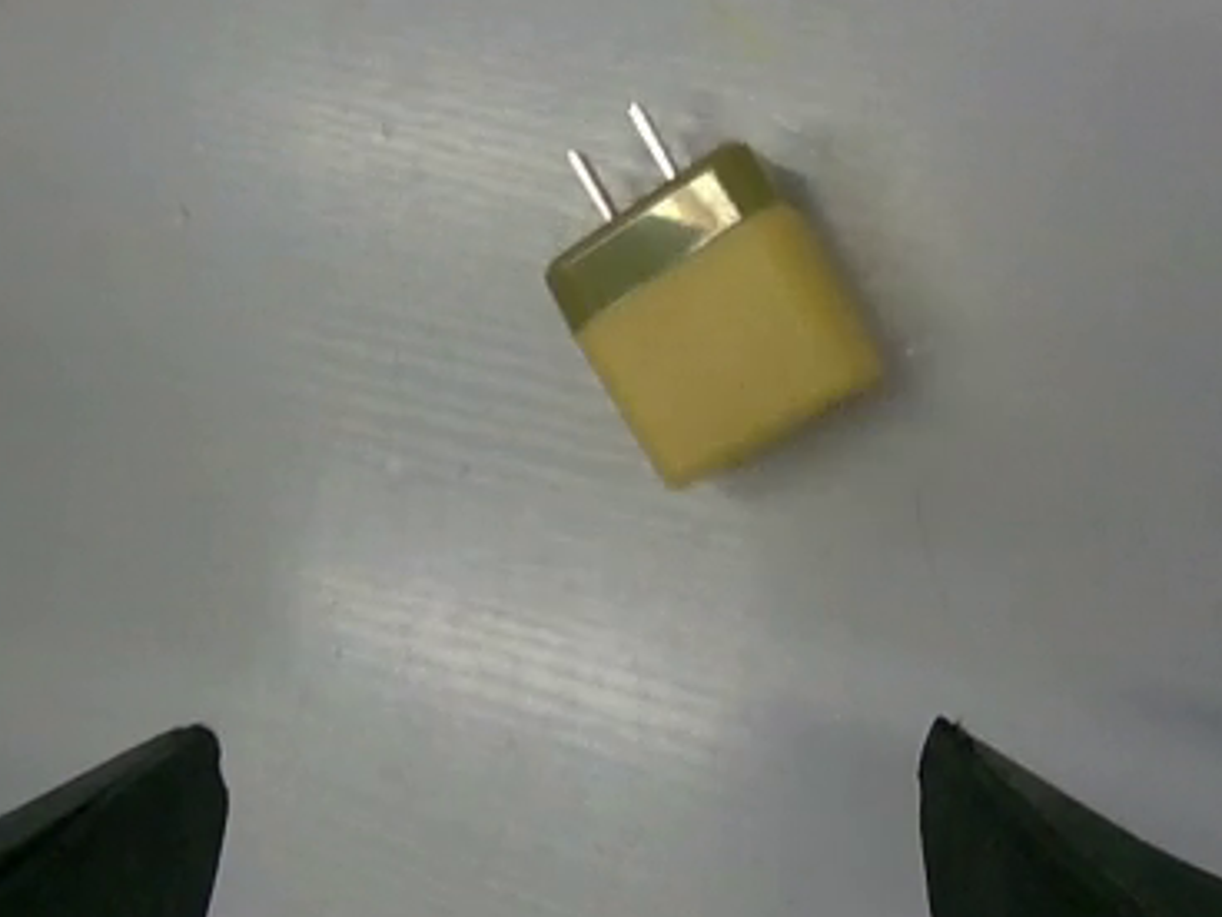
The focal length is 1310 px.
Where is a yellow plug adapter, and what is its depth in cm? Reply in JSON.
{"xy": [705, 304], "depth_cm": 20.7}
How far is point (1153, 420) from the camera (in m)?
0.21
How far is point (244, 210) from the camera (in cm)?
26.1
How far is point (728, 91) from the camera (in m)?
0.23
